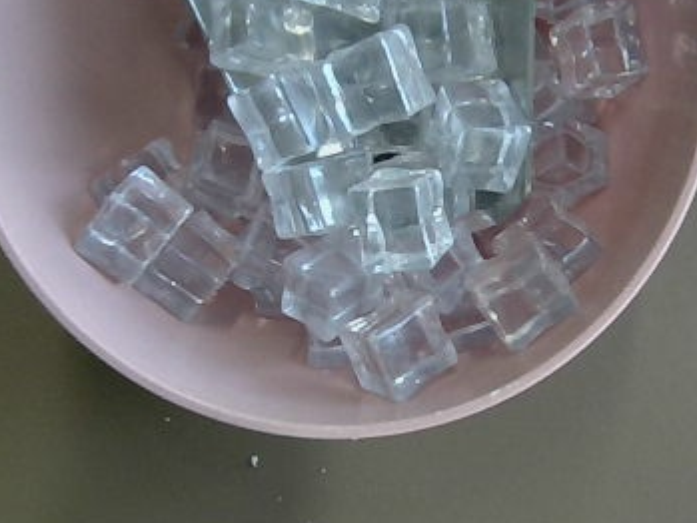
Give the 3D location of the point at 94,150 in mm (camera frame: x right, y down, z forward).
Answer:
(-79, -35, 304)

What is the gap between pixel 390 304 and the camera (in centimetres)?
26.4

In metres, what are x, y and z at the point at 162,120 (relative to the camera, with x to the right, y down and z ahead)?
(-0.063, -0.048, 0.328)

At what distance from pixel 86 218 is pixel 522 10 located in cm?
14.3

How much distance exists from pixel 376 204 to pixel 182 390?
7.1cm

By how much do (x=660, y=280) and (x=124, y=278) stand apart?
184 millimetres

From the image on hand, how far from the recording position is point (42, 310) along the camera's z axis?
355 millimetres

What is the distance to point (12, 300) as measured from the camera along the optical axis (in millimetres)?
356

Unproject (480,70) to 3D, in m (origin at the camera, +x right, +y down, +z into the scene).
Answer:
(0.036, -0.052, 0.251)

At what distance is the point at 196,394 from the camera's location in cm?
25.0

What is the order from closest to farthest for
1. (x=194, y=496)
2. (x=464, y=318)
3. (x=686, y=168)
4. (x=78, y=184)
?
1. (x=686, y=168)
2. (x=464, y=318)
3. (x=78, y=184)
4. (x=194, y=496)

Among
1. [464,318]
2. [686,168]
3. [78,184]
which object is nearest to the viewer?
[686,168]

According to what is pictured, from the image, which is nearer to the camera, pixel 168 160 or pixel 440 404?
pixel 440 404

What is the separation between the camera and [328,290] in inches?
10.27

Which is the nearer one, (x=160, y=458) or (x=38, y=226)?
(x=38, y=226)

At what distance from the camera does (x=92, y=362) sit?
35.3cm

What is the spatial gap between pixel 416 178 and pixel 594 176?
7.1 cm

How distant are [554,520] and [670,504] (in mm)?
43

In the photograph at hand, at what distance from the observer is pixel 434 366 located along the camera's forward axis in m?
0.262

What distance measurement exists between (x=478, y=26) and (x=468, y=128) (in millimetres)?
32

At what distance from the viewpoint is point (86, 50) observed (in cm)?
30.1

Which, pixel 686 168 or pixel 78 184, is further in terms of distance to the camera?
pixel 78 184

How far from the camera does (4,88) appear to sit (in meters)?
0.270
